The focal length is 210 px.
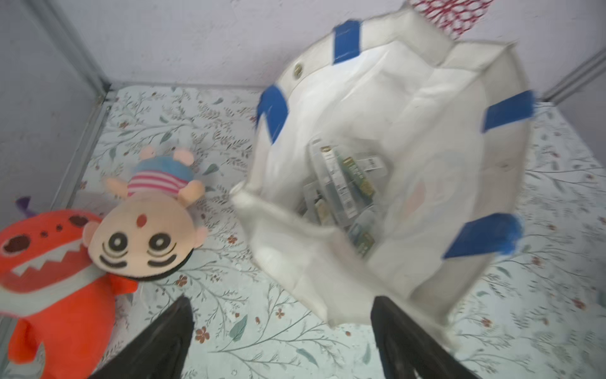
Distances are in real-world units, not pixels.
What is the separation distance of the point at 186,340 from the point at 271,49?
0.506 meters

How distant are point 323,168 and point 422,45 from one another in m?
0.197

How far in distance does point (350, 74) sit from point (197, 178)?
295 mm

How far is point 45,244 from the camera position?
236mm

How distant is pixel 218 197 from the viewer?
0.371 meters

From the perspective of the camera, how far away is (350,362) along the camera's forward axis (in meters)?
0.282

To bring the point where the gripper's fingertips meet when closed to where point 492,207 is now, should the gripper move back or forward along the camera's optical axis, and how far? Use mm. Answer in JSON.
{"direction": "forward", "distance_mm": 64}

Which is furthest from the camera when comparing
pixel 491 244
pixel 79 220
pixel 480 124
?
pixel 79 220

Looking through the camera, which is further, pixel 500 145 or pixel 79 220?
pixel 79 220

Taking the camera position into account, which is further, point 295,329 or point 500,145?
point 295,329

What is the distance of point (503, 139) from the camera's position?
192 millimetres

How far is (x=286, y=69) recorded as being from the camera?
191mm

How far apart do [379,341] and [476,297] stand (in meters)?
0.364

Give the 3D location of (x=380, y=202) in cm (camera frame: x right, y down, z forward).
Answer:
(15.0, 2.3, 34.4)

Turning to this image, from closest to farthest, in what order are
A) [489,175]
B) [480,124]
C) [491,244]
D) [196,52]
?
[491,244] → [489,175] → [480,124] → [196,52]

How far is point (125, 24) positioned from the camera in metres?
0.407

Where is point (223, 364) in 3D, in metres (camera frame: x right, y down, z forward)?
(-0.083, 0.214, 0.272)

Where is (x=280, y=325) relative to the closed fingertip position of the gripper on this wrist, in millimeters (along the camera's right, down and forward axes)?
(-11, 129, 199)

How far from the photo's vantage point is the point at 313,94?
241 mm

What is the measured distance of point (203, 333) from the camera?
11.19 inches

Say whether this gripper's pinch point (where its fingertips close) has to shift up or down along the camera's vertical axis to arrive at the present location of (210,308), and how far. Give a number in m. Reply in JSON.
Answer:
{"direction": "down", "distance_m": 0.108}

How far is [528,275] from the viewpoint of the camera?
0.348 metres

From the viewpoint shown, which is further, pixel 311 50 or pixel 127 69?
pixel 127 69

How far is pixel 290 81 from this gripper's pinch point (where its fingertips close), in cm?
17.3

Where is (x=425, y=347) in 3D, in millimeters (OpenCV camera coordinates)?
(41, 45, 63)

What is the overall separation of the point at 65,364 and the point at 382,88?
0.481 meters

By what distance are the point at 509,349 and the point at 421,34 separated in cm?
42.0
